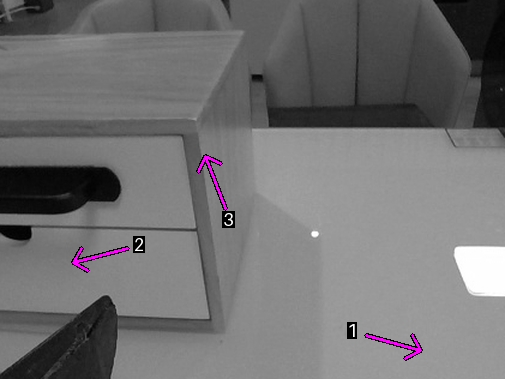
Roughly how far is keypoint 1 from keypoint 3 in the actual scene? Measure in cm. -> 26.7 centimeters.
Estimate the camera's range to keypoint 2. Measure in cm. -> 41.4 centimeters.
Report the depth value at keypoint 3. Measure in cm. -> 35.6 centimeters.
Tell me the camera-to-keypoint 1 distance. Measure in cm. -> 42.9 centimeters.
